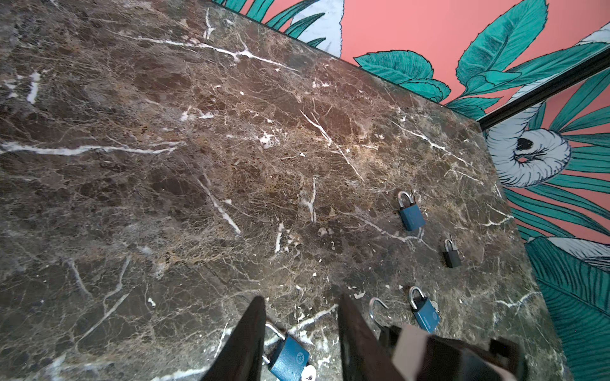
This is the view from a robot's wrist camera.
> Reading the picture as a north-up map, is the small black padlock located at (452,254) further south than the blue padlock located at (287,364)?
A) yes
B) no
B
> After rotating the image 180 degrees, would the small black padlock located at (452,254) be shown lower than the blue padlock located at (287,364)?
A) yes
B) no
A
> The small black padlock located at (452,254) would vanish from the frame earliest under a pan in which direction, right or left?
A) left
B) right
A
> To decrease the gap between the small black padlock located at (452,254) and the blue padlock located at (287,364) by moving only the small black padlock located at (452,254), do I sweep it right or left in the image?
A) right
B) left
B
